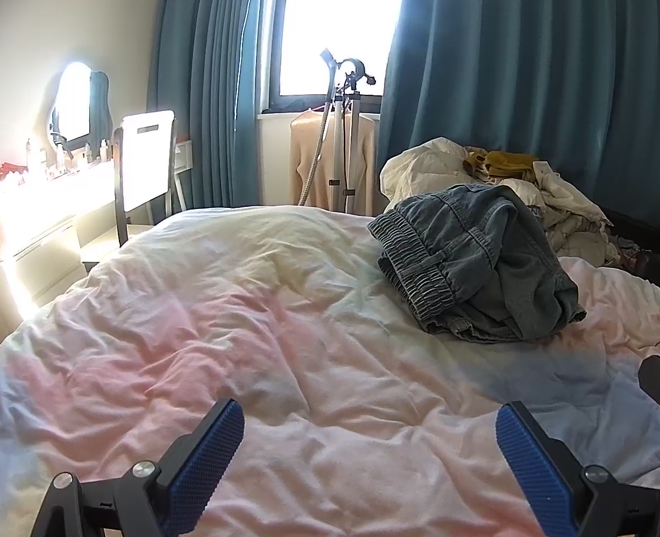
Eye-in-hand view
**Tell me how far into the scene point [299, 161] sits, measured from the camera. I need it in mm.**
The camera sees point [299, 161] at a depth of 1513 mm.

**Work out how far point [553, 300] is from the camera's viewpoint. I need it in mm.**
The estimated depth of point [553, 300] from the camera is 335 mm.

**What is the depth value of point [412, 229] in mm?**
The photo places point [412, 229] at a depth of 431 mm.

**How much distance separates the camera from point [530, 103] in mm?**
The scene depth at point [530, 103] is 1165 mm.

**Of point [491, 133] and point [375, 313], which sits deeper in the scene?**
Comparing point [375, 313] and point [491, 133], the more distant object is point [491, 133].

